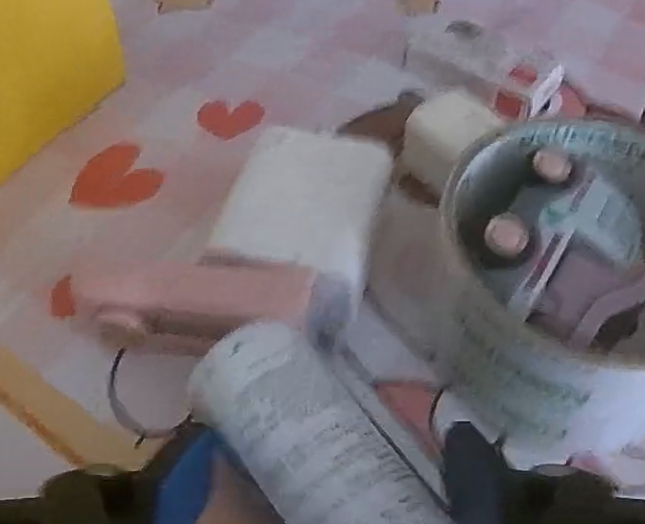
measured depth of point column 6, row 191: 24.9 centimetres
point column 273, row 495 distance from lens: 15.3 centimetres
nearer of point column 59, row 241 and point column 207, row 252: Point column 207, row 252
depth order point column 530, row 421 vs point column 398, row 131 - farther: Point column 398, row 131
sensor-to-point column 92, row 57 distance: 26.4 centimetres
